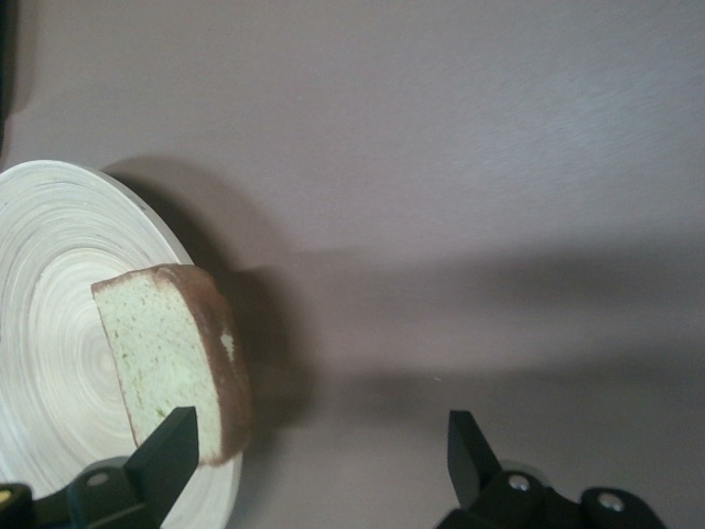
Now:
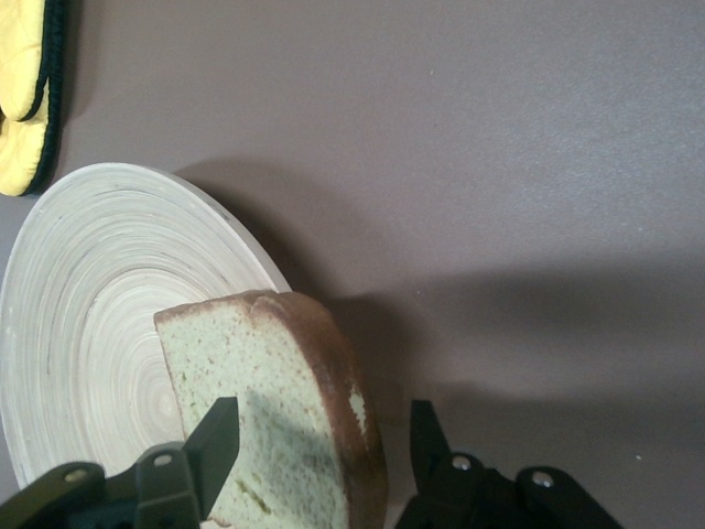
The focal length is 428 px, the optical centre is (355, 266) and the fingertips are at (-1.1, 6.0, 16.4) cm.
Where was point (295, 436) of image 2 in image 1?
[187, 367]
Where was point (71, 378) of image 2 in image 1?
[21, 343]
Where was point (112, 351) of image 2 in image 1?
[58, 318]
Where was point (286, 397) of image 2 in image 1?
[181, 339]
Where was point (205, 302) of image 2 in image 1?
[126, 273]
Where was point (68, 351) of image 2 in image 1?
[18, 319]
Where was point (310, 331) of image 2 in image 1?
[193, 291]
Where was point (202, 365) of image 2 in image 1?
[127, 323]
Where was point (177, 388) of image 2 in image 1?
[112, 344]
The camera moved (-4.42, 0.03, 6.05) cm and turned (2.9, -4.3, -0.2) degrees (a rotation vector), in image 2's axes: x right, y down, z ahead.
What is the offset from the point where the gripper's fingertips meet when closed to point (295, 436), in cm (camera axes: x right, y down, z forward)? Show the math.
Match in image 1: (187, 367)
Lens distortion: small
Without the rotation = (187, 367) rotated by (-2.9, 4.3, 0.2) degrees = (221, 387)
Disparity in x = 221 - 295 = -74 px
Pixels from centre = 221 - 355 = -134 px
Depth = (focal length * move right - pixels from centre * move ahead) / disparity = (428 * (-4.42) - (-134) * 6.05) / (-74) = (-1891.76 - (-810.7)) / (-74) = -1081.06 / (-74) = 14.6 cm
Right of the camera = (x - centre x) * depth / focal length = (295 - 355) * 14.6 / 428 = -2.0 cm
Down from the camera = (y - centre y) * depth / focal length = (436 - 266) * 14.6 / 428 = 5.8 cm
From the fingertips = (right, down, depth) - fingertips = (-2.0, 5.8, 14.6) - (-1.1, 6.0, 16.4) = (-0.9, -0.2, -1.8) cm
Is that point where the fingertips would close? yes
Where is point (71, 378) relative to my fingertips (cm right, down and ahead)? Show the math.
Match in image 1: (21, 343)
Lens distortion: small
Without the rotation = (21, 343) rotated by (-2.9, 4.3, 0.2) degrees = (67, 360)
Disparity in y = 360 - 378 = -18 px
Pixels from centre = 360 - 266 = 94 px
Depth = (focal length * move down - pixels from centre * move ahead) / disparity = (428 * 0.03 - 94 * 6.05) / (-18) = (12.84 - 568.7) / (-18) = -555.86 / (-18) = 30.9 cm
Right of the camera ~ -20.8 cm
Down from the camera ~ 8.2 cm
From the fingertips = (right, down, depth) - fingertips = (-20.8, 8.2, 30.9) - (-1.1, 6.0, 16.4) = (-19.7, 2.2, 14.5) cm
Is that point where the fingertips would close? no
